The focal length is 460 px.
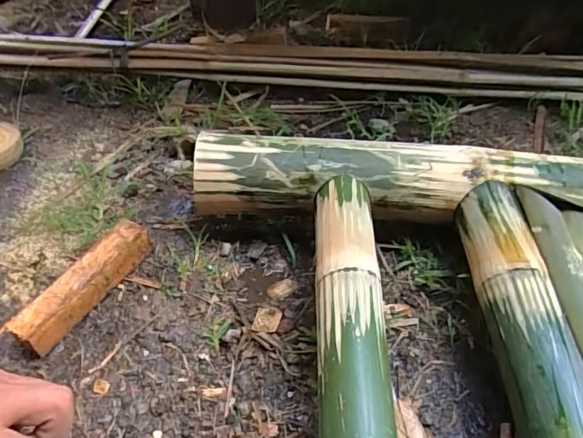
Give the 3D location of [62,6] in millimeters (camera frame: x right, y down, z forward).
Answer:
(-565, -521, 1147)

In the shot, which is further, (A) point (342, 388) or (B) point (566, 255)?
(B) point (566, 255)

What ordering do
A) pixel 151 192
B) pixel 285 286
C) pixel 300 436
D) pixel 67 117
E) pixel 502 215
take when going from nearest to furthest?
pixel 300 436, pixel 502 215, pixel 285 286, pixel 151 192, pixel 67 117

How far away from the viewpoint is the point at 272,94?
0.890m

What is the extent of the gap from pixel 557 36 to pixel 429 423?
1.105 m

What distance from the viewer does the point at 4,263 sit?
0.585 m

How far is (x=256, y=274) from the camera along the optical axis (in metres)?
0.601

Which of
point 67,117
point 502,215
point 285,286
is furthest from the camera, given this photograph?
point 67,117

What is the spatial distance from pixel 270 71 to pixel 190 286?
474mm

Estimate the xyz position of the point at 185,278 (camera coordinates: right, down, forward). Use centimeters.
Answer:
(-13.6, 7.6, 58.4)

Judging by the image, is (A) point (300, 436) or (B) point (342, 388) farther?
(A) point (300, 436)

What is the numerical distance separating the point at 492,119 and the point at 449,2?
720 mm

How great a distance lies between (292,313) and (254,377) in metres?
0.092

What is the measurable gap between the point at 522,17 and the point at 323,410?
123.9 centimetres

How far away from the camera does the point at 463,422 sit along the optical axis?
0.469 meters

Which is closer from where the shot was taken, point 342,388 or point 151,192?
point 342,388

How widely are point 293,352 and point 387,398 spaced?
0.500 ft

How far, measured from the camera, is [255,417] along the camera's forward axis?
464 mm

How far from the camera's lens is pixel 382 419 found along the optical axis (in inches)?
14.14

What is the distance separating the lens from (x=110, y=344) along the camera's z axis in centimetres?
51.6

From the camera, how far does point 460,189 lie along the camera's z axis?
1.832ft

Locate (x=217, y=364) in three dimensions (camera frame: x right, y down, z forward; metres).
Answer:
(-0.082, 0.161, 0.504)

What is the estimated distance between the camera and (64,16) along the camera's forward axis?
1.125 metres
